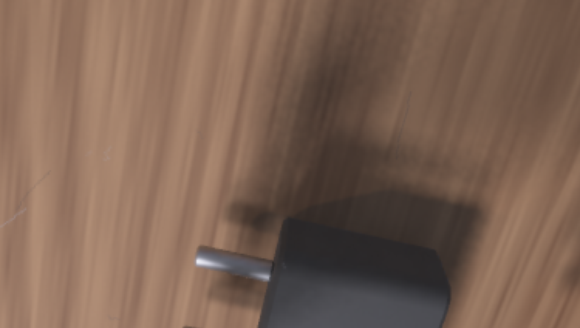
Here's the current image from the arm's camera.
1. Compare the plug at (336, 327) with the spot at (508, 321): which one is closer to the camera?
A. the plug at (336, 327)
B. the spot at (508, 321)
A.
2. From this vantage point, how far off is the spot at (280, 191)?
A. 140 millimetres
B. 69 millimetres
A.
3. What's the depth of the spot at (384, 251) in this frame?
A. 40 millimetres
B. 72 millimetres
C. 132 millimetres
C.
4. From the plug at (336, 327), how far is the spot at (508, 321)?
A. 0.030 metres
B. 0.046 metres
B.
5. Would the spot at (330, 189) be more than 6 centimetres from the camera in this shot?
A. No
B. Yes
B.
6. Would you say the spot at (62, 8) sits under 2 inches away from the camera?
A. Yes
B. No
B.
